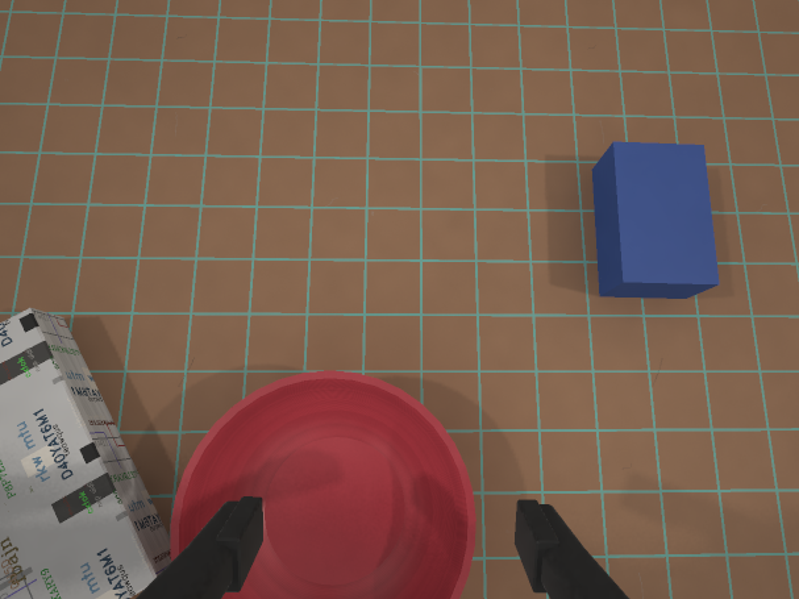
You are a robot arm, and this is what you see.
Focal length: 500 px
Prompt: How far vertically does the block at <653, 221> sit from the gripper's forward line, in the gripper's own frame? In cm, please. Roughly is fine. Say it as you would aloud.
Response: Nine centimetres up.

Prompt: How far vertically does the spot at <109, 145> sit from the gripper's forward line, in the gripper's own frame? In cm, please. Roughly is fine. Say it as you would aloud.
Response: Thirteen centimetres up.

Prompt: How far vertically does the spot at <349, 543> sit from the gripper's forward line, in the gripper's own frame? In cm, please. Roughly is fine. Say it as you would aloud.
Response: Four centimetres down.

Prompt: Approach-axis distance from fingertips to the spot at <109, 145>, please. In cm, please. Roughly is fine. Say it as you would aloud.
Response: Twelve centimetres.

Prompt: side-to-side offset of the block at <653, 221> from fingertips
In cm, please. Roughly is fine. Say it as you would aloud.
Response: Eleven centimetres to the right.

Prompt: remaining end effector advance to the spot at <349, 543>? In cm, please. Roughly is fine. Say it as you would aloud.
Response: Six centimetres.

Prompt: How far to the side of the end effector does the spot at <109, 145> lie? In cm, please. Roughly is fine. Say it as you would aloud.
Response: Fourteen centimetres to the left.

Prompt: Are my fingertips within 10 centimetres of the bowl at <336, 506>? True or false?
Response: True.

